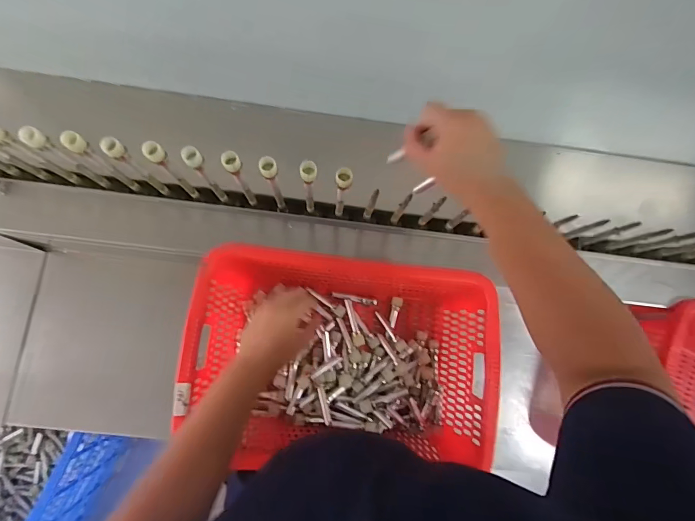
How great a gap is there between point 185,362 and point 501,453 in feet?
2.26

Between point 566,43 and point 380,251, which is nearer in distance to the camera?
point 380,251

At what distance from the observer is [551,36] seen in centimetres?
152.6

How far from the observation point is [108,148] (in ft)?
1.60

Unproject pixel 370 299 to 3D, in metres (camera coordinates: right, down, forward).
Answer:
(0.048, 0.082, 0.787)

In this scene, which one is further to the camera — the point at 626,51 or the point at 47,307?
the point at 626,51

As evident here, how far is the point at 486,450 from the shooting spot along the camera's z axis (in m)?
0.61

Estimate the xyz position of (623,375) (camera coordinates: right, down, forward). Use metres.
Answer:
(0.279, 0.116, 0.379)

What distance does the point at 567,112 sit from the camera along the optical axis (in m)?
1.52

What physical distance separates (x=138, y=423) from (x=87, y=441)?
322mm

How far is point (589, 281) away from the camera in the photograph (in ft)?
1.28

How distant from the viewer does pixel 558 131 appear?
1570 mm

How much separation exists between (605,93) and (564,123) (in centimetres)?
18.0

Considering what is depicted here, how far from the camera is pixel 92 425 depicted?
0.85m

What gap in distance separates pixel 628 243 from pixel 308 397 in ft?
2.10

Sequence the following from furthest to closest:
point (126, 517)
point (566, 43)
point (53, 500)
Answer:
1. point (566, 43)
2. point (53, 500)
3. point (126, 517)

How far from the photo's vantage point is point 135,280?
891mm

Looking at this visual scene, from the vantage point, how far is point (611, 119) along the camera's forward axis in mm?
1374

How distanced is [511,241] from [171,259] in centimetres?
80.0

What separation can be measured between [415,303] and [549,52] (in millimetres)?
1380

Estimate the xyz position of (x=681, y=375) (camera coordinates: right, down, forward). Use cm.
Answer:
(72.2, 25.0, 81.2)

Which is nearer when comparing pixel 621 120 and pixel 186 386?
pixel 186 386

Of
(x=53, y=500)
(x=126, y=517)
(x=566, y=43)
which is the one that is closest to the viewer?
(x=126, y=517)
